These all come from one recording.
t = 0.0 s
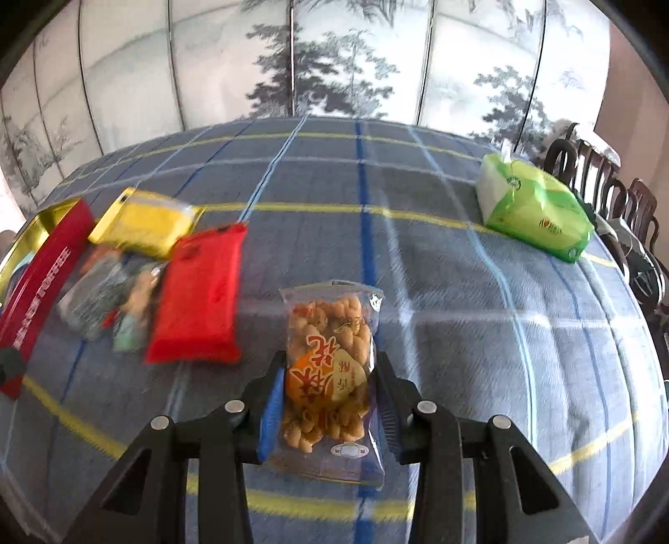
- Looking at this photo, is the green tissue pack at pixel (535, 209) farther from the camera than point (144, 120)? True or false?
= False.
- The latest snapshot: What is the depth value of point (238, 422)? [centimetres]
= 7
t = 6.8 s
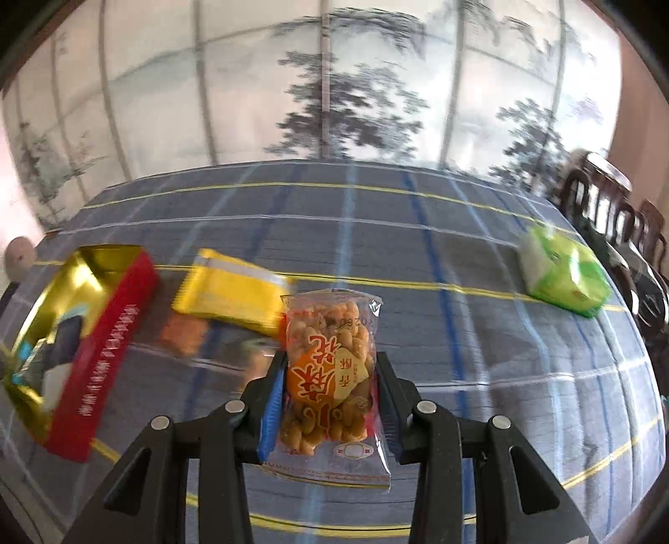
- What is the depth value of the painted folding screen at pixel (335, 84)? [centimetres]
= 68
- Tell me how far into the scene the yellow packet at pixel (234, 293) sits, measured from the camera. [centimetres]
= 21
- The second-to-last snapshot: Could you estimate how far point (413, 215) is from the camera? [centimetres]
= 22
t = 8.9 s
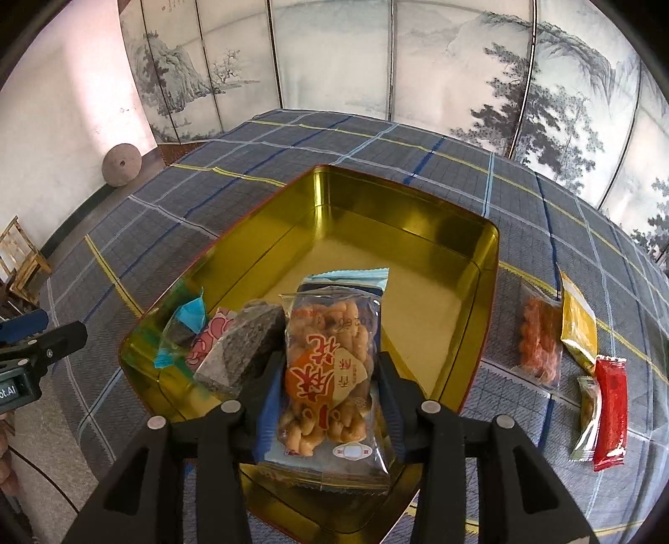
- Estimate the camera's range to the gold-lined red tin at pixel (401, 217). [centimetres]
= 22
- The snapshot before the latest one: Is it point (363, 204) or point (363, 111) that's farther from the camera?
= point (363, 111)
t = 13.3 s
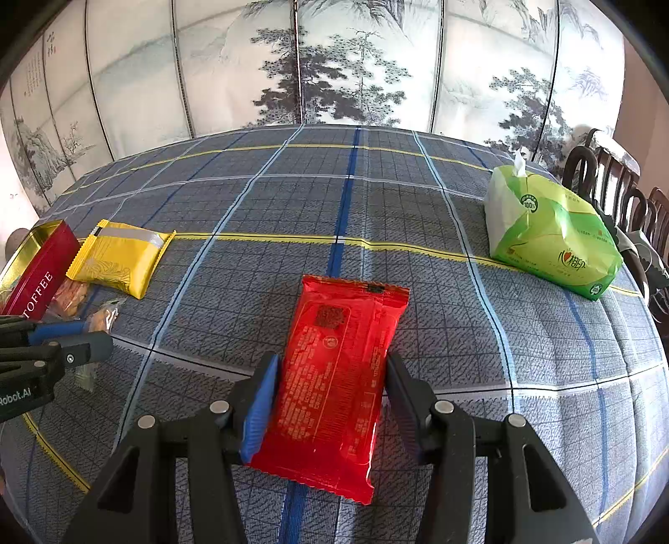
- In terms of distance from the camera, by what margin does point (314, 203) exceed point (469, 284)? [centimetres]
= 6
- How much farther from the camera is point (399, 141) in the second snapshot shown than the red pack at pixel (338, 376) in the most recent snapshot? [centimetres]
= 75
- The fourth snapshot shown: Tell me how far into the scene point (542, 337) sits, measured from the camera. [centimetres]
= 13
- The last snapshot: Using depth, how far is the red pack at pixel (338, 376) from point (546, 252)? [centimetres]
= 17
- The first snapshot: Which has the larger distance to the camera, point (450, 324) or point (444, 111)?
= point (444, 111)
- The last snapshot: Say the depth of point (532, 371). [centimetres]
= 11
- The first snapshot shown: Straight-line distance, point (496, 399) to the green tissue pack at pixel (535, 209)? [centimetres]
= 18
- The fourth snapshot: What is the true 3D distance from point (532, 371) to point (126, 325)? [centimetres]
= 27
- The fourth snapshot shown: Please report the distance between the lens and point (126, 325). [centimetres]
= 14
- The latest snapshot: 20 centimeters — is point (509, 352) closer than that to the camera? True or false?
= True.
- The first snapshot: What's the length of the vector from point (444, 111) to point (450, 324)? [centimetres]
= 104
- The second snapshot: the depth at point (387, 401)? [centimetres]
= 8
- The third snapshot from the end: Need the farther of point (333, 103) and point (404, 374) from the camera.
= point (333, 103)
